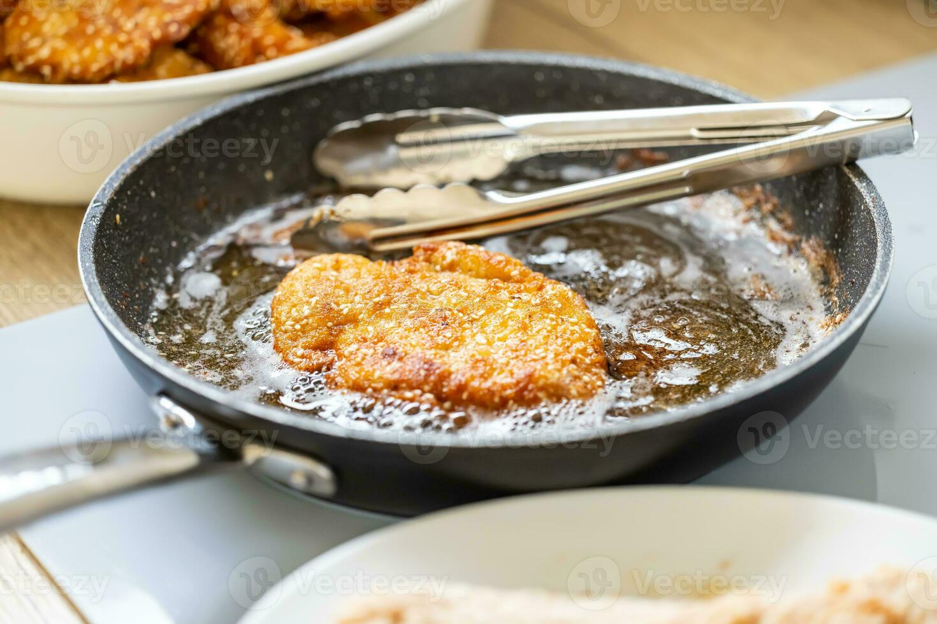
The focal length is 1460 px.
What is the longest measurement of the stainless steel utensil at 630,187?
Answer:
~23.6 cm
How long is the breaded meat piece at 440,329, measured along its longest visible side?
Answer:
~11.4 cm
